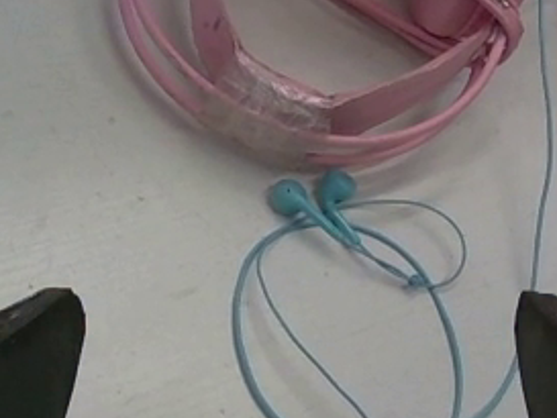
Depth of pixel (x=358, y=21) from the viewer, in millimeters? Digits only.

422

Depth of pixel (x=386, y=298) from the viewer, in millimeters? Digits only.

342

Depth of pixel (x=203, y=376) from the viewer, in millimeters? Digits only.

298

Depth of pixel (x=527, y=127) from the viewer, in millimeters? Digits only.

425

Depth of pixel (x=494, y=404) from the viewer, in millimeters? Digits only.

332

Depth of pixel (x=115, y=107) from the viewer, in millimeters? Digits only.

345

